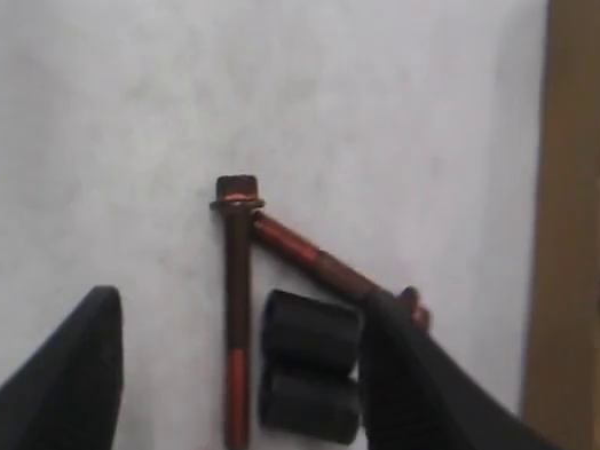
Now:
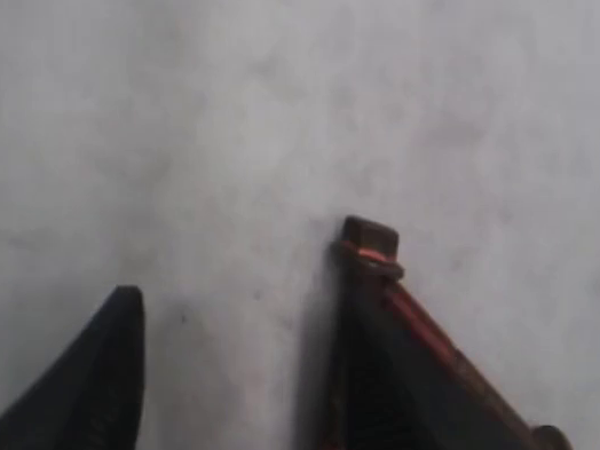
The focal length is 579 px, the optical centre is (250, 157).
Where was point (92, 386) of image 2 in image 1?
on the gripper
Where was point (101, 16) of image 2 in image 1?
[9, 75]
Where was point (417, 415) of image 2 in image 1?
on the gripper
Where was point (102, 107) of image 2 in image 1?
[27, 140]
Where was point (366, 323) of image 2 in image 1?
on the gripper
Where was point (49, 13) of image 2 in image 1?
out of view
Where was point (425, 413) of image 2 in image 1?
on the gripper
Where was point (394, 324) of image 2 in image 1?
on the gripper
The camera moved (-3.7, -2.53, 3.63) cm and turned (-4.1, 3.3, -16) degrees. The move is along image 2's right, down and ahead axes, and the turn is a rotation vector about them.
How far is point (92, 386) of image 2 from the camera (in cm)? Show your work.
In image 1: it moves with the camera, so can't triangulate
Depth by eye ≈ 8.8 cm
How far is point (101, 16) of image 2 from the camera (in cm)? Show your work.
In image 1: (9, 75)
Lens distortion: small
Corrected for the turn = (9, 75) rotated by (4.1, -3.3, 16) degrees = (4, -41)
Disparity in x = 4 − 101 = -97 px
Pixels from centre = 4 − 250 = -246 px
Depth = (focal length × move right − pixels from centre × move ahead) ÷ disparity = (579 × (-3.7) − (-246) × 3.63) ÷ (-97) = (-2142.3 − (-892.98)) ÷ (-97) = -1249.32 ÷ (-97) = 12.9 cm
